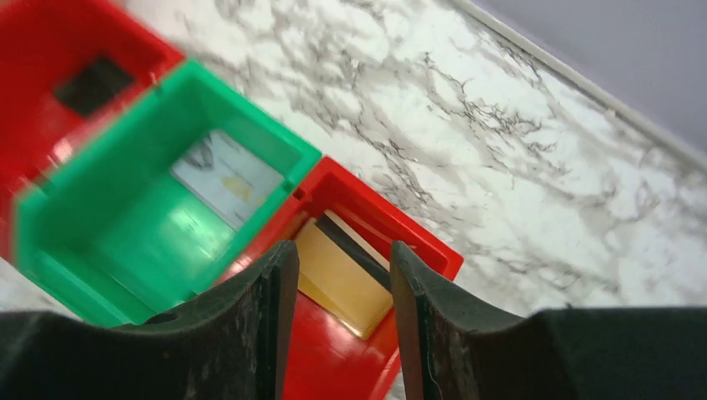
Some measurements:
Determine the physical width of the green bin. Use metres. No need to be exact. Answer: 0.12 meters
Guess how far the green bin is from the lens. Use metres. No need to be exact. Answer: 0.29 meters
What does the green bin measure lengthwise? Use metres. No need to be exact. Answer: 0.18 meters
